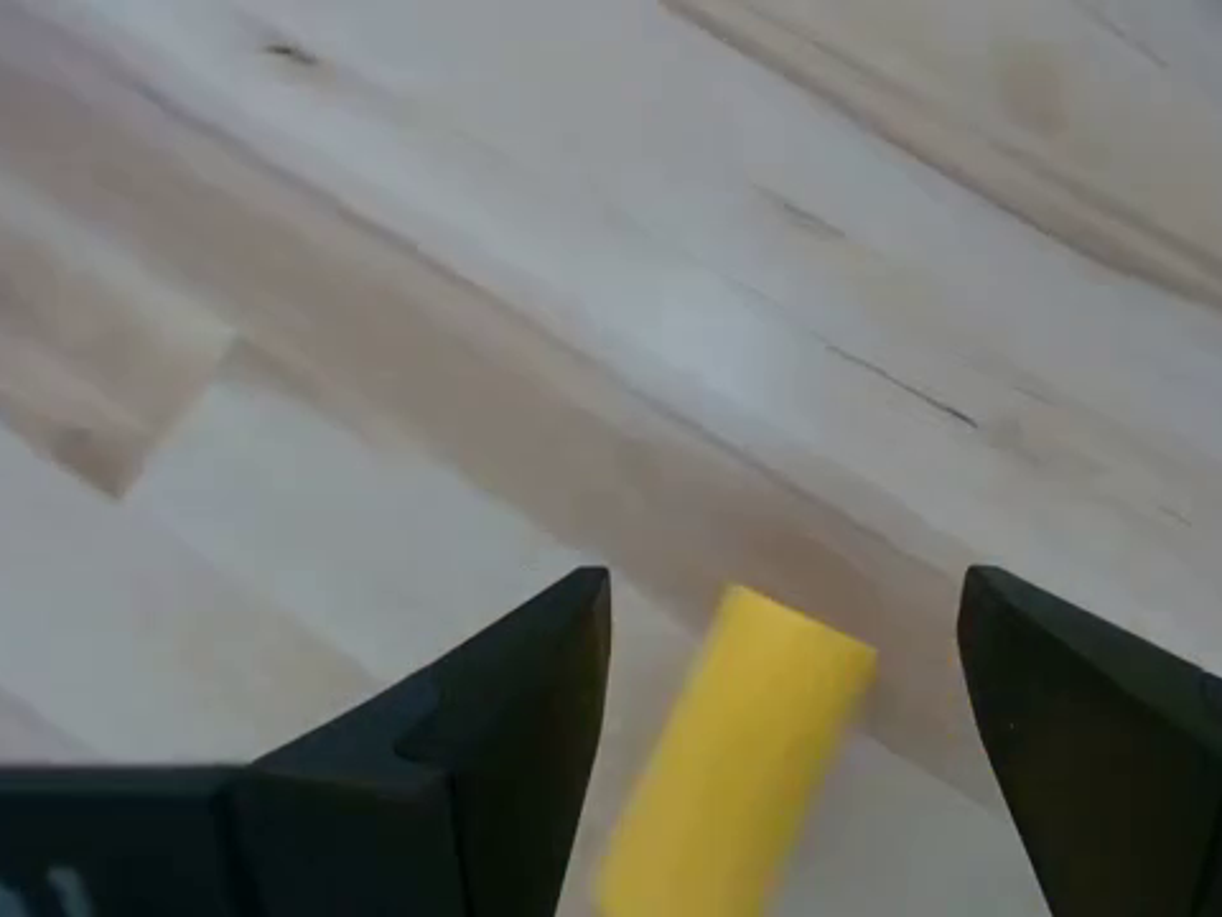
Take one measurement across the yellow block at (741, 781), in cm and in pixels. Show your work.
Actual span ≈ 2.8 cm
Endpoints: (660, 745), (806, 811)
Apparent span = √((806 - 660)² + (811 - 745)²) = 160 px
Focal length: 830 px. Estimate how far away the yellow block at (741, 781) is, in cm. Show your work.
Depth = focal length × actual span / apparent span = 830 × 2.8 / 160 = 14.5 cm
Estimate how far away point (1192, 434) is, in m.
0.175
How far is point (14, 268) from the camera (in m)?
0.179
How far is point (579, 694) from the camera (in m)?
0.090
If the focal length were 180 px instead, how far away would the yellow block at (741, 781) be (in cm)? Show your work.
Depth = focal length × actual span / apparent span = 180 × 2.8 / 160 = 3.1 cm
